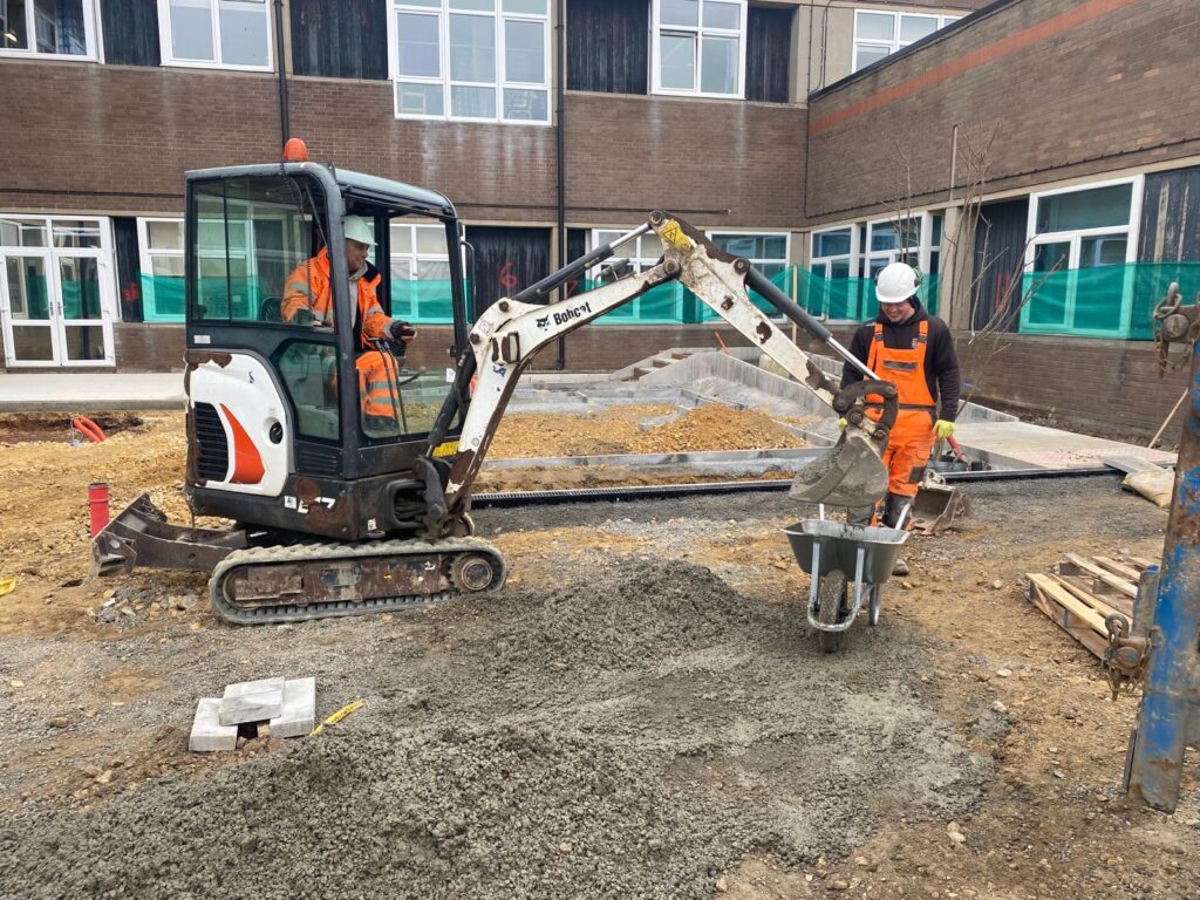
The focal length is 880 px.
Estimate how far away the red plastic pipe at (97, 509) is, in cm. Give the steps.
Edge pixels: (94, 482), (96, 536)
True size ~ 36.1 cm
Apparent size = sqrt((96 - 94)**2 + (536 - 482)**2) = 54 px
Depth = focal length * true size / apparent size = 880 * 36.1 / 54 = 588.3 cm
